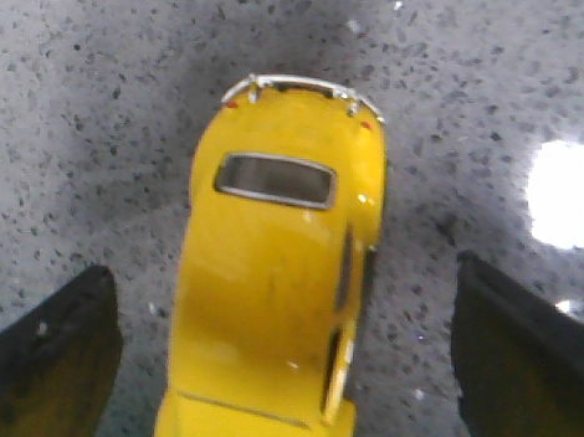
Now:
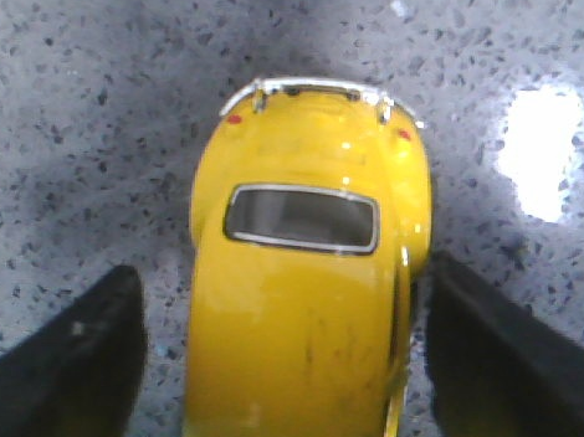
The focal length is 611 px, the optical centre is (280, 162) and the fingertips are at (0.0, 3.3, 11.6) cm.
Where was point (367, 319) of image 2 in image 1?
[319, 259]
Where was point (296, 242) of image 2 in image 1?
[269, 197]
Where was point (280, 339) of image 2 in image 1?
[250, 272]
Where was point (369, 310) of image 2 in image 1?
[322, 253]
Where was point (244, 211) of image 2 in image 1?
[230, 172]
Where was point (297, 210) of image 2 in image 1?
[272, 173]
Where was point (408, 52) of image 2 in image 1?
[360, 61]
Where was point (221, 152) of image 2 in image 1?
[219, 130]
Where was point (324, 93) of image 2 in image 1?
[306, 90]
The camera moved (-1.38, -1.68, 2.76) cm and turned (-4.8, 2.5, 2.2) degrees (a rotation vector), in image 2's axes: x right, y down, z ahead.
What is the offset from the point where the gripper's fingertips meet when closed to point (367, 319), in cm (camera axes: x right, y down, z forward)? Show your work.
Same point in image 1: (319, 259)
Lens distortion: small
Without the rotation = (319, 259) rotated by (4.8, -2.5, -2.2) degrees = (295, 206)
Disparity in y = 206 - 319 = -113 px
Pixels from centre = 206 - 162 = 44 px
Depth = (focal length * move down - pixels from centre * move ahead) / disparity = (611 * (-1.68) - 44 * 2.76) / (-113) = (-1026.48 - 121.44) / (-113) = -1147.92 / (-113) = 10.2 cm
Right of the camera = (x - centre x) * depth / focal length = (367 - 280) * 10.2 / 611 = 1.5 cm
Down from the camera = (y - centre y) * depth / focal length = (319 - 162) * 10.2 / 611 = 2.6 cm
From the fingertips = (right, down, depth) - fingertips = (1.5, 2.6, 10.2) - (0.0, 3.3, 11.6) = (1.5, -0.7, -1.4) cm
Would the fingertips close on that exact spot? maybe
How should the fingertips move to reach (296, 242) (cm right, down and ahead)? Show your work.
Same point in image 1: (269, 197)
Lens distortion: small
Without the rotation = (269, 197) rotated by (4.8, -2.5, -2.2) degrees = (243, 147)
Disparity in y = 147 - 242 = -95 px
Pixels from centre = 147 - 162 = -15 px
Depth = (focal length * move down - pixels from centre * move ahead) / disparity = (611 * (-1.68) - (-15) * 2.76) / (-95) = (-1026.48 - (-41.4)) / (-95) = -985.08 / (-95) = 10.4 cm
Right of the camera = (x - centre x) * depth / focal length = (296 - 280) * 10.4 / 611 = 0.3 cm
Down from the camera = (y - centre y) * depth / focal length = (242 - 162) * 10.4 / 611 = 1.4 cm
From the fingertips = (right, down, depth) - fingertips = (0.3, 1.4, 10.4) - (0.0, 3.3, 11.6) = (0.3, -1.9, -1.2) cm
Would the fingertips close on that exact spot? no
